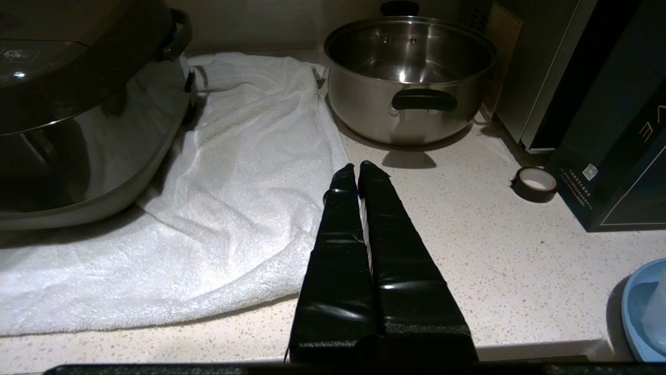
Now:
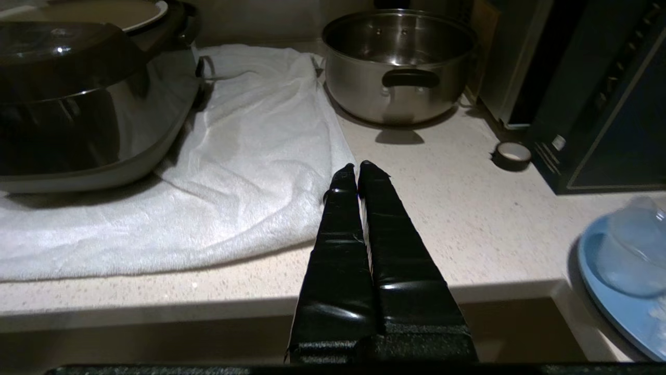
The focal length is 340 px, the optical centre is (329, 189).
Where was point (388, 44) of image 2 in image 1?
[396, 52]
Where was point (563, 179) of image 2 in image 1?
[595, 215]
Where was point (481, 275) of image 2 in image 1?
[506, 333]
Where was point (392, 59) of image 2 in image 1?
[400, 70]
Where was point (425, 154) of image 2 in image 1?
[437, 180]
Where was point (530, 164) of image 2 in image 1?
[556, 194]
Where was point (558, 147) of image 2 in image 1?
[588, 176]
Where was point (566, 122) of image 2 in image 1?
[600, 150]
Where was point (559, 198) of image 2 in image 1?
[590, 235]
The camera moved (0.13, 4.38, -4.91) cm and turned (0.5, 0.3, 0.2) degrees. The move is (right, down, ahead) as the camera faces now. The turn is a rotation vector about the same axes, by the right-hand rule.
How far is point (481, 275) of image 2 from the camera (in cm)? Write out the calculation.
Same point in image 1: (506, 333)
Lens distortion: small
Without the rotation = (506, 333) rotated by (-0.5, -0.3, -0.2) degrees = (505, 335)
Shift in y = 335 - 275 = 60 px
Pixels from centre = 335 - 189 = 146 px
Depth = (focal length * move down - pixels from centre * move ahead) / shift = (340 * 4.38 - 146 * (-4.91)) / 60 = (1489.2 - (-716.86)) / 60 = 2206.06 / 60 = 36.8 cm
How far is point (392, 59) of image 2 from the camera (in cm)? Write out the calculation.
Same point in image 1: (400, 70)
Lens distortion: small
Without the rotation = (400, 70) rotated by (-0.5, -0.3, -0.2) degrees = (398, 73)
Shift in y = 73 - 59 = 14 px
Pixels from centre = 73 - 189 = -116 px
Depth = (focal length * move down - pixels from centre * move ahead) / shift = (340 * 4.38 - (-116) * (-4.91)) / 14 = (1489.2 - 569.56) / 14 = 919.64 / 14 = 65.7 cm
